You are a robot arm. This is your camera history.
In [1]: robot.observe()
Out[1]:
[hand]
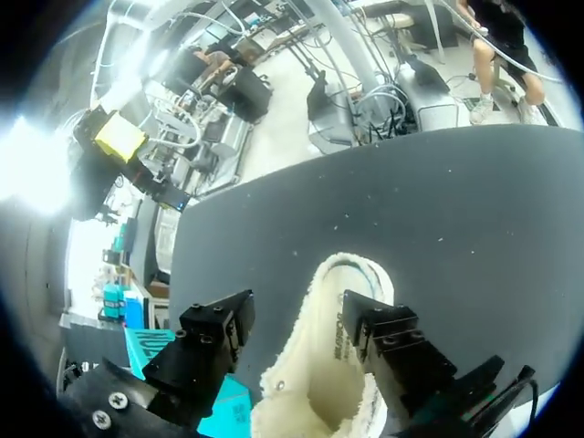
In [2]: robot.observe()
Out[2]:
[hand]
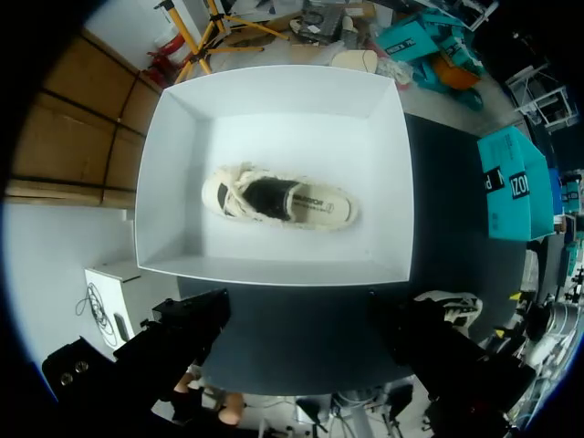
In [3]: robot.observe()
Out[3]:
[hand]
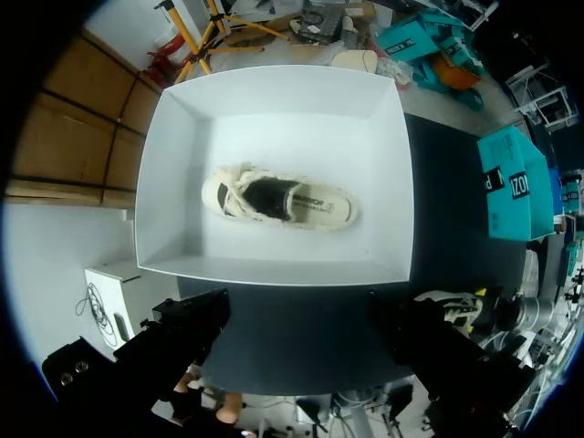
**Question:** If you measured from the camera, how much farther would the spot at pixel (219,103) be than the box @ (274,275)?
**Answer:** About 5.0 cm

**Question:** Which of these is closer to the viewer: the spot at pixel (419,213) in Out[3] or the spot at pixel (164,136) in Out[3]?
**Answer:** The spot at pixel (164,136) in Out[3]

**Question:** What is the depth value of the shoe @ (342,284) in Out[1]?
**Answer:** About 15.4 cm

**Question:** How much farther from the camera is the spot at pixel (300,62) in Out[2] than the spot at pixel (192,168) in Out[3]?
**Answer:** 68.7 cm

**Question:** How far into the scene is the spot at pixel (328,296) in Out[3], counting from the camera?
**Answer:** About 34.6 cm

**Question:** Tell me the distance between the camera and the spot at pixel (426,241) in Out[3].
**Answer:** About 34.4 cm

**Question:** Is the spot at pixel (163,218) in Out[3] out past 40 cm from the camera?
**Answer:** No

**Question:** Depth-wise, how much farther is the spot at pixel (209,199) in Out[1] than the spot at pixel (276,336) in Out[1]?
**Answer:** About 20.7 cm

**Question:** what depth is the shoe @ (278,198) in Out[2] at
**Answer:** About 26.6 cm

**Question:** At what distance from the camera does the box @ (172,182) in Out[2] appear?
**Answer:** About 29.5 cm

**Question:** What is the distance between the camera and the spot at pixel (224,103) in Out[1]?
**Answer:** About 163.5 cm

